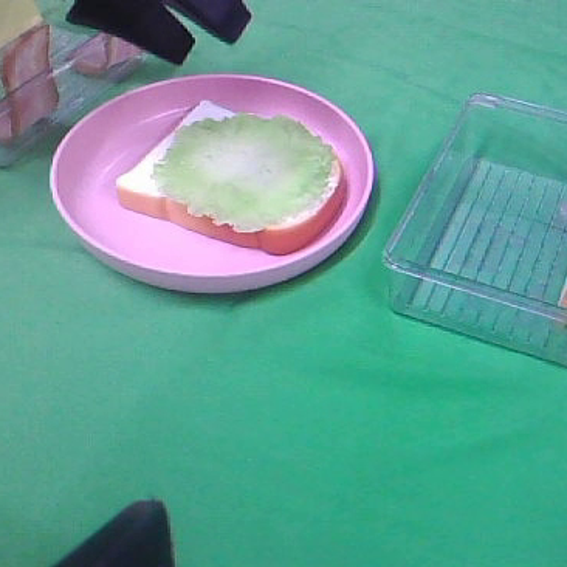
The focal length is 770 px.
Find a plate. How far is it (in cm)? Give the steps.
Location: (155, 251)
Endpoints: (51, 183), (372, 183)
Size in pixels = 372 - 51 = 321 px
Real size ≈ 20.2 cm
Distance from the camera = focal length · real size / size in pixels = 770 · 20.2 / 321 = 48.5 cm
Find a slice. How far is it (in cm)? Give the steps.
Location: (245, 178)
Endpoints: (155, 145), (338, 207)
Size in pixels = √((338 - 155)² + (207 - 145)²) = 193 px
Real size ≈ 13.4 cm
Distance from the camera = focal length · real size / size in pixels = 770 · 13.4 / 193 = 53.5 cm
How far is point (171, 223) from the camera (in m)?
0.51
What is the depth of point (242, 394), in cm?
42.5
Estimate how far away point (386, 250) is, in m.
0.44
